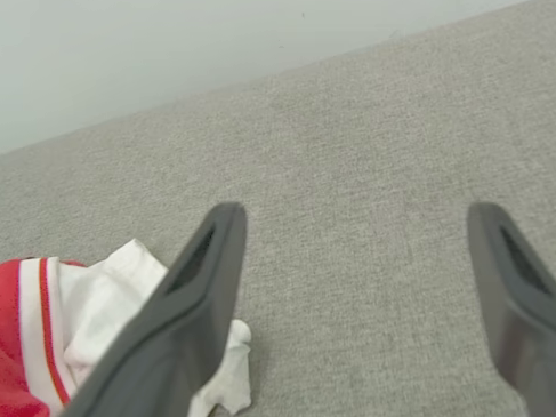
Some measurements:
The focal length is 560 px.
point x=427, y=2 distance from lens: 58.5 cm.
farther of point x=187, y=301 and point x=234, y=74: Point x=234, y=74.
shallower of point x=106, y=383 and point x=217, y=119: Point x=106, y=383.
viewer distance to point x=502, y=307: 8.4 cm.
distance camera to point x=111, y=410: 7.0 cm.
